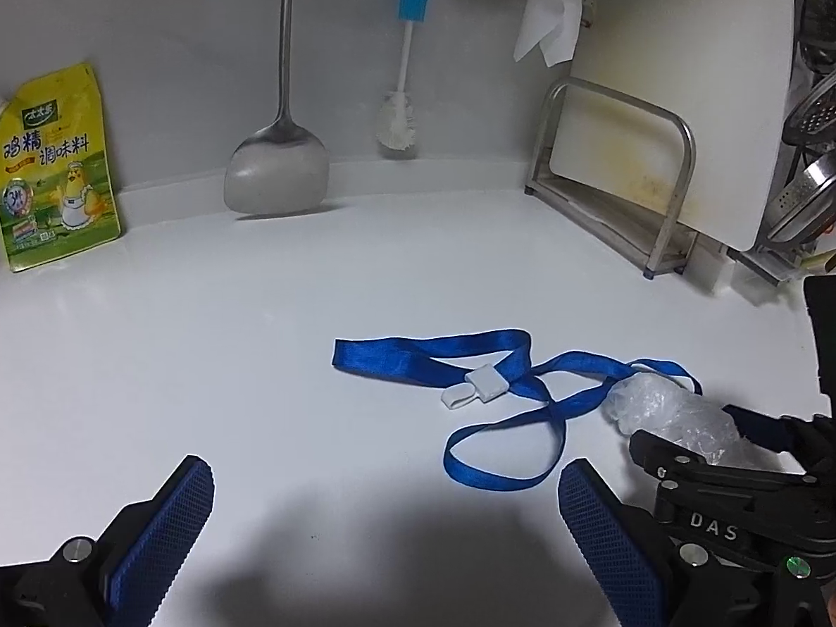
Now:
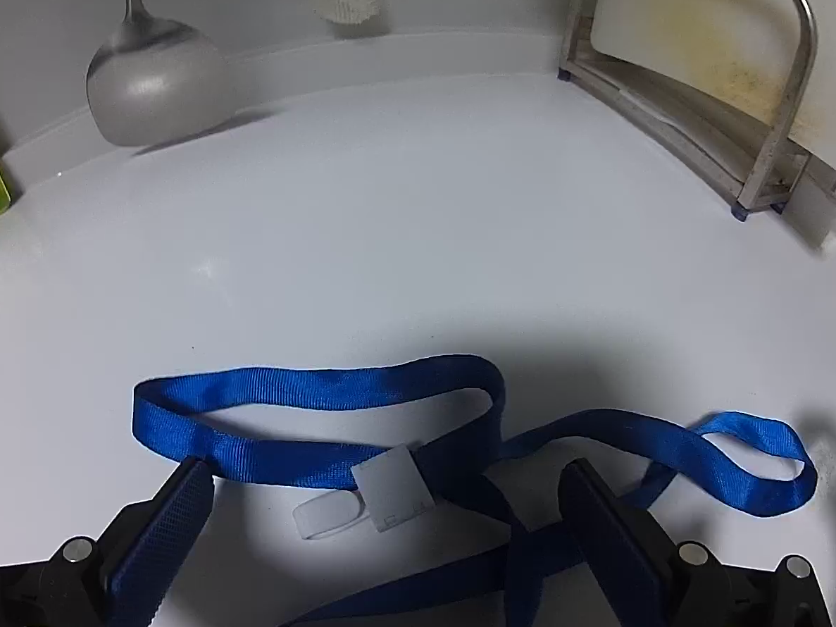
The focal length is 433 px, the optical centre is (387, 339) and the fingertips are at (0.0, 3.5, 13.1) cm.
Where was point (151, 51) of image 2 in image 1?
[287, 147]
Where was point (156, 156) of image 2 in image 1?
[256, 223]
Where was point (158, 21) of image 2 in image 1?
[297, 127]
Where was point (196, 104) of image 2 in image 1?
[303, 191]
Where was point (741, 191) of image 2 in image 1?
[648, 260]
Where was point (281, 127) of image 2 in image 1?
[353, 217]
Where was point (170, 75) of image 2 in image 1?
[295, 166]
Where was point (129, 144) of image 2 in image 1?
[239, 210]
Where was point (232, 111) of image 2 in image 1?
[319, 200]
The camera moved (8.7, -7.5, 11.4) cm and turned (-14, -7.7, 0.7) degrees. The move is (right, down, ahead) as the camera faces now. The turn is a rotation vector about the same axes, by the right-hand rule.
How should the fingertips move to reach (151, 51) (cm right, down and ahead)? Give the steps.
In image 1: (287, 147)
Lens distortion: too large to triangulate
Depth by eye ≈ 17.2 cm
Right of the camera ≈ -13.0 cm
Down from the camera ≈ -15.9 cm
Offset = (right, down, depth) - fingertips = (-13.0, -15.9, 17.2) - (0.0, 3.5, 13.1) = (-13.0, -19.4, 4.1) cm
Between the fingers? no
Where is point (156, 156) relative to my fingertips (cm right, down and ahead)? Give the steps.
In image 1: (256, 223)
Lens distortion: too large to triangulate
Depth by eye ≈ 24.8 cm
Right of the camera ≈ -16.0 cm
Down from the camera ≈ -12.7 cm
Offset = (right, down, depth) - fingertips = (-16.0, -12.7, 24.8) - (0.0, 3.5, 13.1) = (-16.0, -16.2, 11.7) cm
Between the fingers? no
